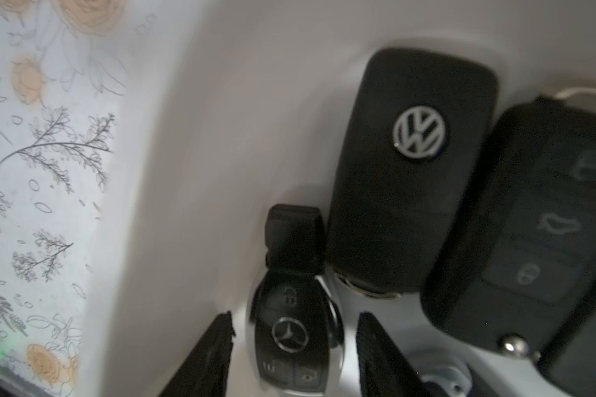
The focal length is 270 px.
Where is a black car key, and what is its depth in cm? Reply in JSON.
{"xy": [425, 101], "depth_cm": 6.6}
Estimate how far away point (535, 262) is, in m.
0.067
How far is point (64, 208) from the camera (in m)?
0.136
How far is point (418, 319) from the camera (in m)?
0.096
